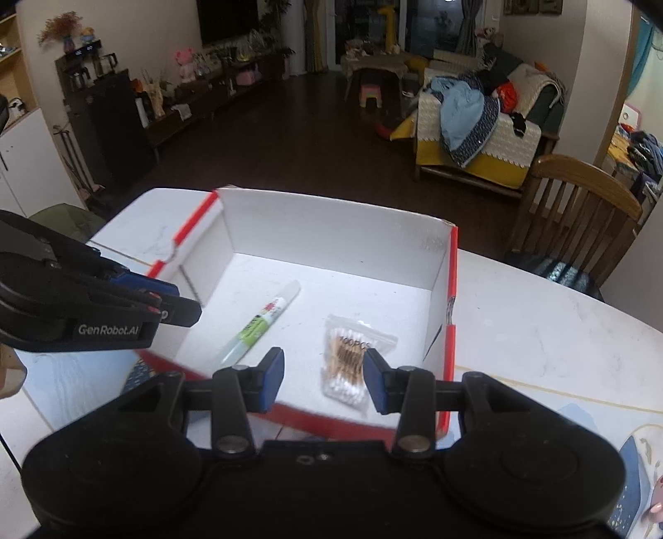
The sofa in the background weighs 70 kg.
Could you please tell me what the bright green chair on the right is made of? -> The chair on the right is brown rather than bright green, and it appears to be made of wood.
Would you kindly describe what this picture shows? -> An open gripper faces a white box with red edges on a white table, with a pen-like item and a clear bag of cotton swabs inside the box, another black device at the left, and a living room behind.
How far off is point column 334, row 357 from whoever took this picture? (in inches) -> About 11.9 in from the camera.
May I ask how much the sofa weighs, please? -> The sofa weighs 70 kg.
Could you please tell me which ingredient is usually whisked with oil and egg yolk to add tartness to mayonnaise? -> Vinegar or lemon juice.
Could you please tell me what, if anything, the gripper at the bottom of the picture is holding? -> The gripper is not holding anything; its jaws are open.
